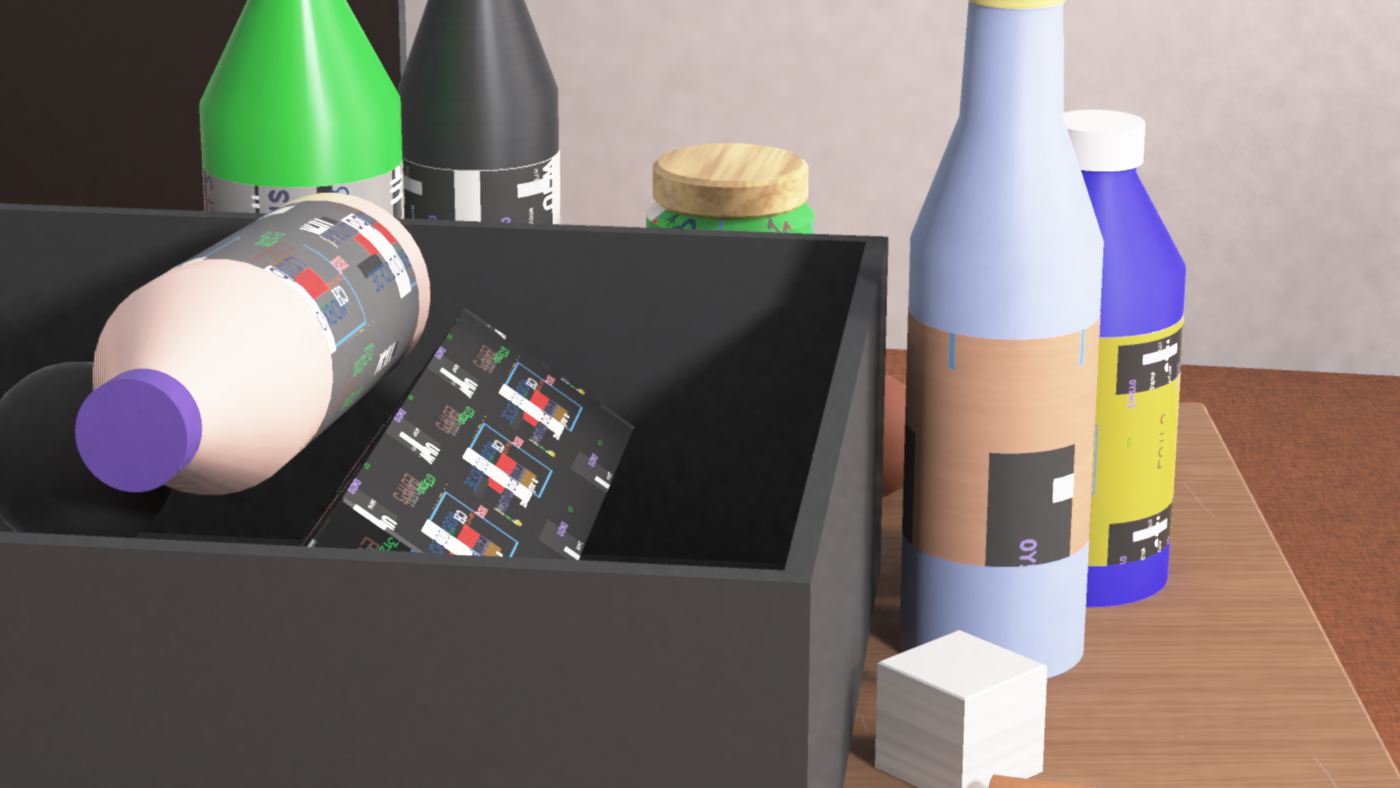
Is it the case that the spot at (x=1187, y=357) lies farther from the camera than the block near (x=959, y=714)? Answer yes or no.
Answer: Yes
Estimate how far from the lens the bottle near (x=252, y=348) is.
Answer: 0.817 m
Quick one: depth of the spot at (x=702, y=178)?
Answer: 1.104 m
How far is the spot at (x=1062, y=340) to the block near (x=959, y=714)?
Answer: 0.128 m
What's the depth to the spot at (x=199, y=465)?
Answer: 0.811 m
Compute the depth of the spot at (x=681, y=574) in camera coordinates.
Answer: 0.733 m
